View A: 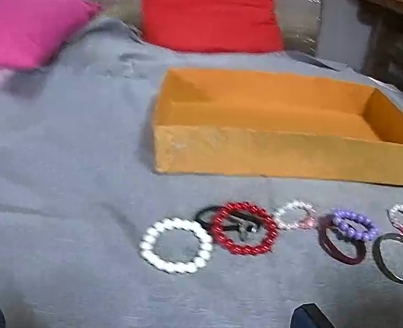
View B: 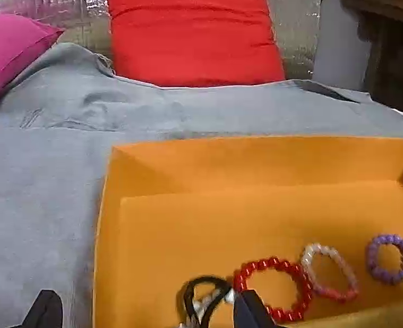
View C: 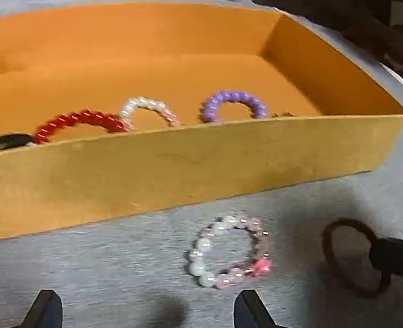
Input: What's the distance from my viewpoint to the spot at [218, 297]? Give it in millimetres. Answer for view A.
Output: 266
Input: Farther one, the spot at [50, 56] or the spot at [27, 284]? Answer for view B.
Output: spot at [50, 56]
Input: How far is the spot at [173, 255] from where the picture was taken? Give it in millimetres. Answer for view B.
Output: 269
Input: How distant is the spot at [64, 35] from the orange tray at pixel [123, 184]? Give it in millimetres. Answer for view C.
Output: 195
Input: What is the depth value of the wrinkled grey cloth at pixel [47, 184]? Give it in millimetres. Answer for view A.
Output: 379
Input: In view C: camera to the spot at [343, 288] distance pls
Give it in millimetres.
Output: 178
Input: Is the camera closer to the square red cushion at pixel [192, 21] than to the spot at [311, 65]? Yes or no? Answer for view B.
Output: yes
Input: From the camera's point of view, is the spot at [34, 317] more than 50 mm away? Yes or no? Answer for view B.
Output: yes
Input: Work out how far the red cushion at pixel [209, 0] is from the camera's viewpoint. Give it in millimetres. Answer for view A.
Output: 901
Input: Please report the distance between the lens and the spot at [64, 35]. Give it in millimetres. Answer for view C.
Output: 280
